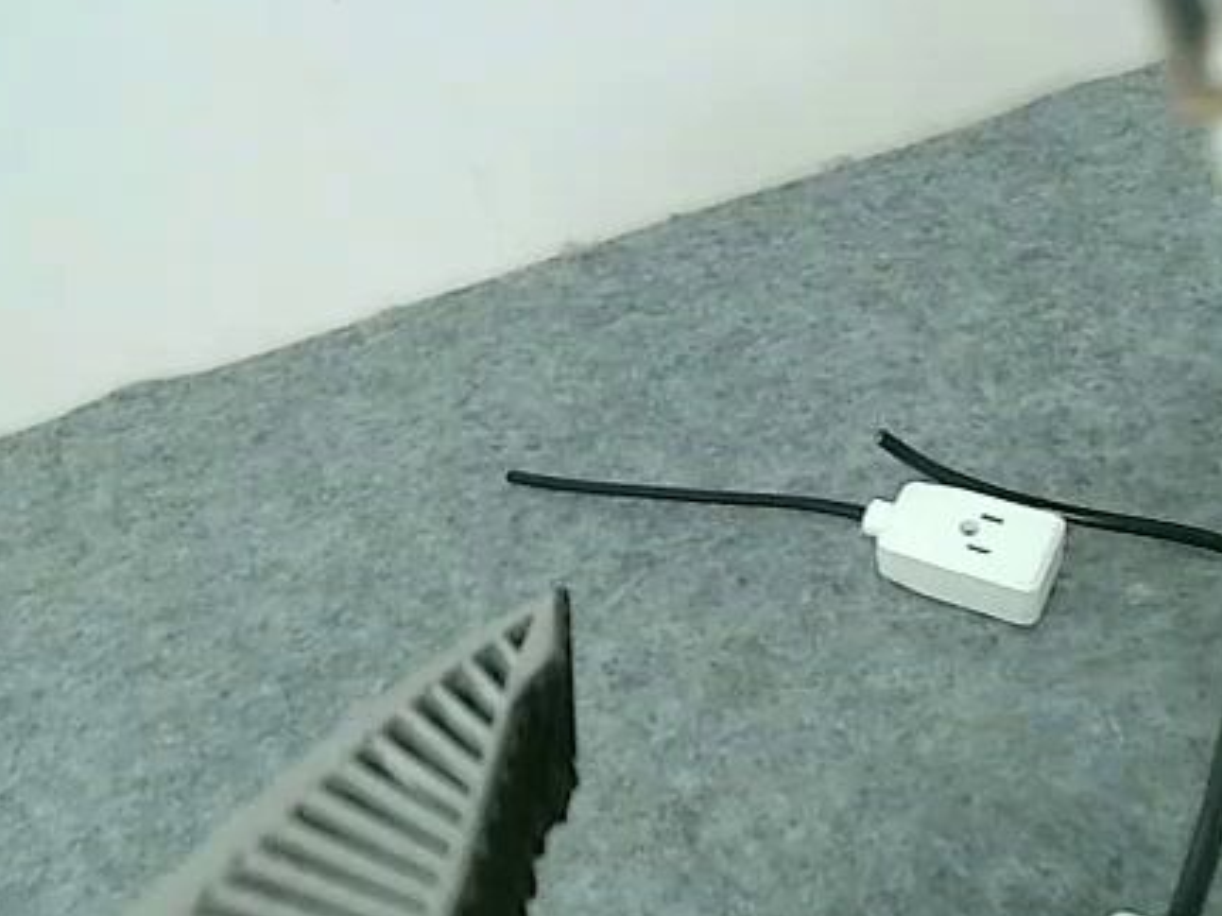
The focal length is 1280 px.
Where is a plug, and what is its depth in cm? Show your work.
Position in the image: (979, 554)
Edges: (863, 522), (1057, 575)
Apparent span = √((1057 − 863)² + (575 − 522)²) = 201 px
Actual span ≈ 5.8 cm
Depth = focal length × actual span / apparent span = 1280 × 5.8 / 201 = 36.9 cm
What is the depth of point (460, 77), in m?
0.48
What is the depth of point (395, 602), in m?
0.41
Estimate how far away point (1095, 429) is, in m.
0.42
